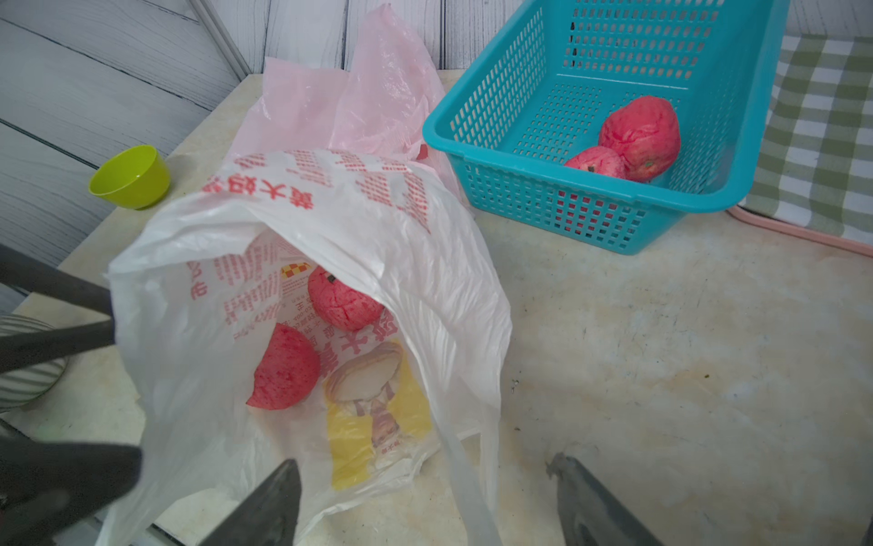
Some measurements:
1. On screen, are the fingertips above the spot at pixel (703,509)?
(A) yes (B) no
A
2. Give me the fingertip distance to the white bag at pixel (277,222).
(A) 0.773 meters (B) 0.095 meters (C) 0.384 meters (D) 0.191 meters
B
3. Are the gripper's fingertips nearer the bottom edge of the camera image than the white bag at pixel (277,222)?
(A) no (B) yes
B
